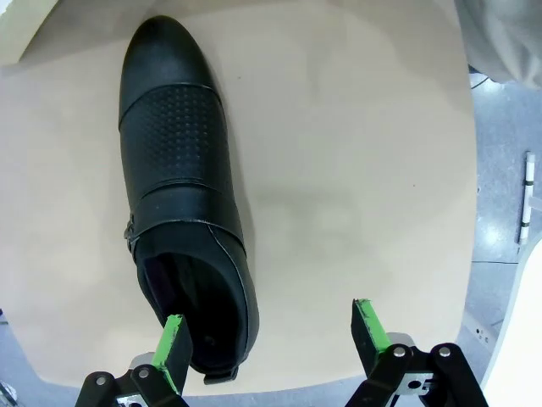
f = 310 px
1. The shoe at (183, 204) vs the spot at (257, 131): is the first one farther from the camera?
Nope
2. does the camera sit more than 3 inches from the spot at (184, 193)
Yep
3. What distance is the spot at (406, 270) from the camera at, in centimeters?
28.5
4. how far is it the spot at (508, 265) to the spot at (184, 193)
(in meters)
1.767
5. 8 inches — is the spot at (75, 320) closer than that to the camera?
Nope
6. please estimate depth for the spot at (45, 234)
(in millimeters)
264
